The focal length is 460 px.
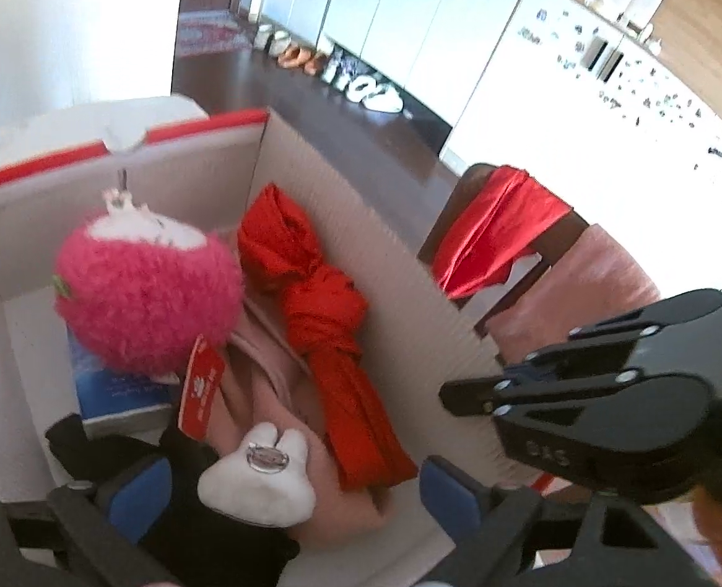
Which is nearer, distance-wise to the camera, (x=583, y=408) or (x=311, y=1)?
(x=583, y=408)

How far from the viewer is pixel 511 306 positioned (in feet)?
1.86

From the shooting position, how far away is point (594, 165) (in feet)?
4.93

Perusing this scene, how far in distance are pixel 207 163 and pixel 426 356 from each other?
0.18m

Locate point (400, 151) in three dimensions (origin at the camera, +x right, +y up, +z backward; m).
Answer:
(0.187, 0.631, -1.987)

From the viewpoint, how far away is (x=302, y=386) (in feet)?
0.82

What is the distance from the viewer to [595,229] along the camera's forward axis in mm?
491

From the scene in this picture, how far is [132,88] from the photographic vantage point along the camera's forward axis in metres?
1.08

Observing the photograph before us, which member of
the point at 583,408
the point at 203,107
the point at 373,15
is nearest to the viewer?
the point at 583,408

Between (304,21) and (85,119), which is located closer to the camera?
(85,119)

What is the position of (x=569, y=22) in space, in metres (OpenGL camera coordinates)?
(0.778, 0.996, -1.343)

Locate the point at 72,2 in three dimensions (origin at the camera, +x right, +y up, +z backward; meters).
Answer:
(-0.626, 0.716, -0.764)

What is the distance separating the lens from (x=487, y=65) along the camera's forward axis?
1.67 metres

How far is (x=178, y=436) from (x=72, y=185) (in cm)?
15.5

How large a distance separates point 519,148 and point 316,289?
1.72 meters

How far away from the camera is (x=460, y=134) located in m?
1.91

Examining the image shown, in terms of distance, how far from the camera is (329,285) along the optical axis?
0.25m

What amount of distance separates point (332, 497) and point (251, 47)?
264.2 cm

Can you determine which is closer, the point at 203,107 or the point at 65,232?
the point at 65,232

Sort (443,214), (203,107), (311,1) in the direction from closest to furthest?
(443,214) → (203,107) → (311,1)

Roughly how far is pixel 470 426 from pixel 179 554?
0.510 feet

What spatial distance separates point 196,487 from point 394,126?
213.9cm

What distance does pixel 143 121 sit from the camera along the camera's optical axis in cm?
41.1
